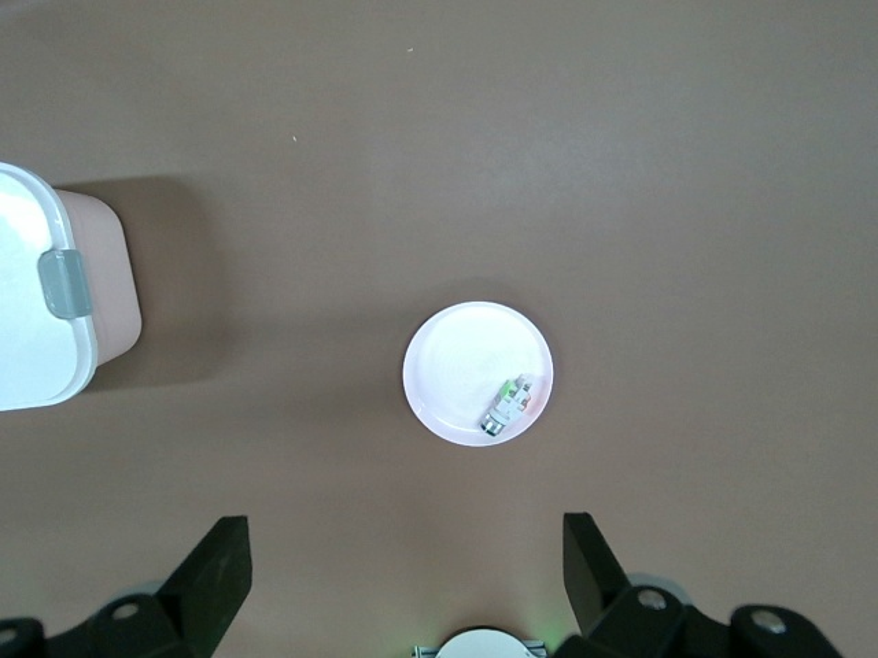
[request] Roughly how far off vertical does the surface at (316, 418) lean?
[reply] 90 deg
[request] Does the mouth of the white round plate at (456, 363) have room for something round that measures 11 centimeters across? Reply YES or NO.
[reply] YES
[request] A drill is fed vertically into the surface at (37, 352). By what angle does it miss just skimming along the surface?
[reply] 89 deg
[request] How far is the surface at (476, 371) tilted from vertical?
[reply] 90 deg
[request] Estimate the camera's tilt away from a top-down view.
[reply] 11 deg
